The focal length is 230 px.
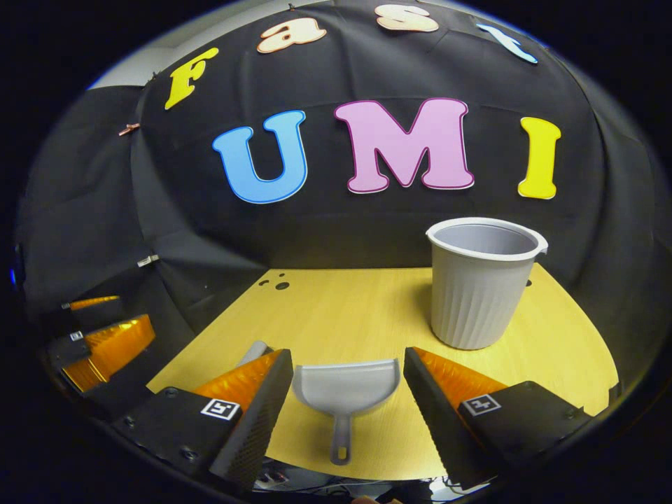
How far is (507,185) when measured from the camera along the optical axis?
465 mm

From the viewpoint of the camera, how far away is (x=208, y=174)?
0.633m

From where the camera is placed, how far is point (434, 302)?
40.1 centimetres

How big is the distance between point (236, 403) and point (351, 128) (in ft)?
2.055

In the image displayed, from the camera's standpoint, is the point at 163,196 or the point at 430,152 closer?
the point at 430,152

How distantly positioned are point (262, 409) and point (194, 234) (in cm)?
87.6

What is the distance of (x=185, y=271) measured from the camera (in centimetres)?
75.6

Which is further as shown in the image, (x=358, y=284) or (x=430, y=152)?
(x=358, y=284)

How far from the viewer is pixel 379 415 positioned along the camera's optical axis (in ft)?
0.853

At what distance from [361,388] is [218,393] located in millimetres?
317

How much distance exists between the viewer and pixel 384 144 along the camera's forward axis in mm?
510

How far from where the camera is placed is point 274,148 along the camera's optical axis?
1.874 feet

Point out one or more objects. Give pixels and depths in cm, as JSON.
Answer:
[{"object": "table", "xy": [347, 314], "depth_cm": 55.9}]

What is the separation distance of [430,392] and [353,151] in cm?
59.8

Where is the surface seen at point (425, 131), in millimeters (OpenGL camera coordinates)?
(224, 350, -462)

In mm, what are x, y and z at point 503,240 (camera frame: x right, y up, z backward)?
(345, 30, -368)

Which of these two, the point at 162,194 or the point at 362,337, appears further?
the point at 162,194

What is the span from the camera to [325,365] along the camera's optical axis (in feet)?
1.227
